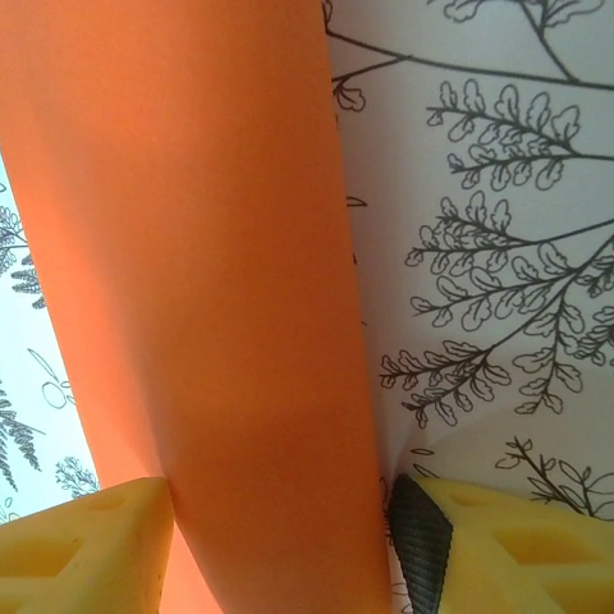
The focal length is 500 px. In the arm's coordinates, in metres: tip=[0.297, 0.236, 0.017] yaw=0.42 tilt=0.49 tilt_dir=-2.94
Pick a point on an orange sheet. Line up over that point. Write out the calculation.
Orange sheet: pixel (168, 134)
Going straight down, the gripper lands at: (290, 496)
Offset right in the picture ≈ -0.011 m
Offset up in the picture ≈ 0.064 m
Picture right, in the arm's axes = (cos(yaw), sin(yaw)) = (cos(0.42), sin(0.42)) = (0.913, 0.408)
Picture up, in the arm's axes = (-sin(yaw), cos(yaw)) = (-0.408, 0.913)
Move = offset right × picture right + offset up × picture up = -0.011 × (0.913, 0.408) + 0.064 × (-0.408, 0.913) = (-0.036, 0.054) m
Target = tip + move = (0.297, 0.236) + (-0.036, 0.054) = (0.261, 0.290) m
Distance to move = √((-0.036)² + 0.054²) = 0.065 m
Lined up before the move (within 0.02 m)? 0.065 ≥ 0.02, so no
